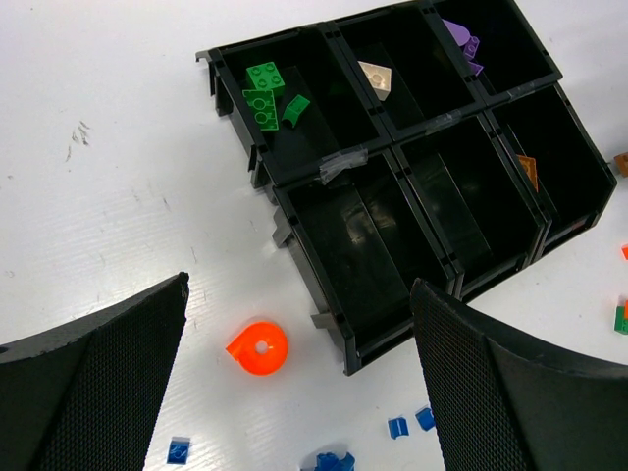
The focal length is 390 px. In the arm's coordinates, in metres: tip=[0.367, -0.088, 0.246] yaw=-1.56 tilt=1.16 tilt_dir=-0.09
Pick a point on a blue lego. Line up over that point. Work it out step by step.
Blue lego: pixel (397, 426)
Spot straight below the gripper: (252, 319)
Offset right in the picture ≈ 0.149 m
Offset up in the picture ≈ -0.099 m
Picture right, in the arm's axes = (cos(yaw), sin(yaw)) = (cos(-1.56), sin(-1.56)) = (0.011, -1.000)
Picture up, in the arm's axes = (-sin(yaw), cos(yaw)) = (1.000, 0.011)
Move = offset right * picture right + offset up * picture up = 0.149 * (0.011, -1.000) + (-0.099) * (1.000, 0.011) = (-0.097, -0.150) m
Target = tip + move = (0.367, -0.088) + (-0.097, -0.150) = (0.270, -0.238) m
Distance to move = sqrt((-0.097)^2 + (-0.150)^2) = 0.179 m
Lined up before moving (within 0.02 m)? 0.179 >= 0.02, so no
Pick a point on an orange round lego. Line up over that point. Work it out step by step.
Orange round lego: pixel (260, 348)
Spot straight below the gripper: (252, 319)
Offset right in the picture ≈ 0.009 m
Offset up in the picture ≈ -0.027 m
Picture right, in the arm's axes = (cos(yaw), sin(yaw)) = (cos(-1.56), sin(-1.56)) = (0.011, -1.000)
Picture up, in the arm's axes = (-sin(yaw), cos(yaw)) = (1.000, 0.011)
Move = offset right * picture right + offset up * picture up = 0.009 * (0.011, -1.000) + (-0.027) * (1.000, 0.011) = (-0.027, -0.009) m
Target = tip + move = (0.367, -0.088) + (-0.027, -0.009) = (0.340, -0.097) m
Distance to move = sqrt((-0.027)^2 + (-0.009)^2) = 0.028 m
Lined up before moving (within 0.02 m)? 0.028 >= 0.02, so no
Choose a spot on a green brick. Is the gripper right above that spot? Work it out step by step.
Green brick: pixel (262, 78)
Spot straight below the gripper: (252, 319)
Offset right in the picture ≈ -0.006 m (measured parallel to the ground, though from here the point appears right of the landing spot)
Offset up in the picture ≈ 0.251 m
Picture right, in the arm's axes = (cos(yaw), sin(yaw)) = (cos(-1.56), sin(-1.56)) = (0.011, -1.000)
Picture up, in the arm's axes = (-sin(yaw), cos(yaw)) = (1.000, 0.011)
Move = offset right * picture right + offset up * picture up = -0.006 * (0.011, -1.000) + 0.251 * (1.000, 0.011) = (0.251, 0.009) m
Target = tip + move = (0.367, -0.088) + (0.251, 0.009) = (0.618, -0.079) m
Distance to move = sqrt(0.251^2 + 0.009^2) = 0.251 m
Lined up (within 0.02 m)? 0.251 >= 0.02, so no
